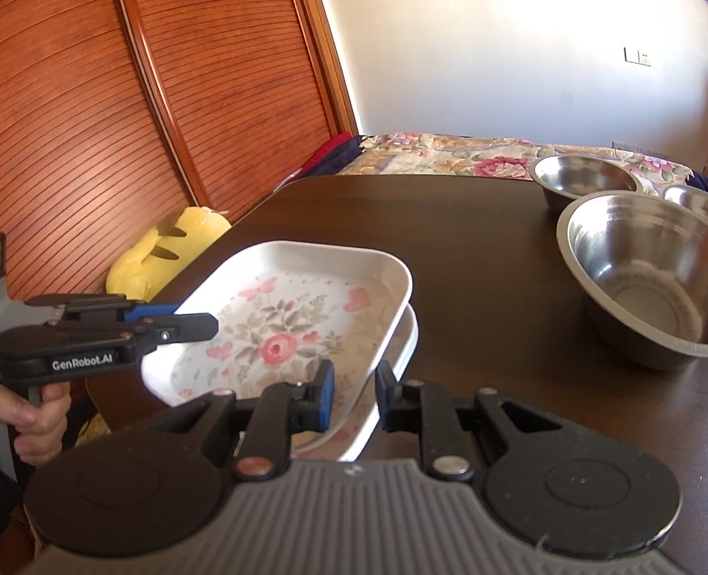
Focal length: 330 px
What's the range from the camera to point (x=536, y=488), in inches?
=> 1.8
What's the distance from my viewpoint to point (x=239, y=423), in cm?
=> 8.3
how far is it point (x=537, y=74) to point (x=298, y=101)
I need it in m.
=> 1.403
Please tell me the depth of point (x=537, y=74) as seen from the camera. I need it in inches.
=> 55.8
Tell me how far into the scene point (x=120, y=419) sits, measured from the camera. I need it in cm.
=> 22.8
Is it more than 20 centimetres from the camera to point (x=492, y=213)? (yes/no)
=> yes
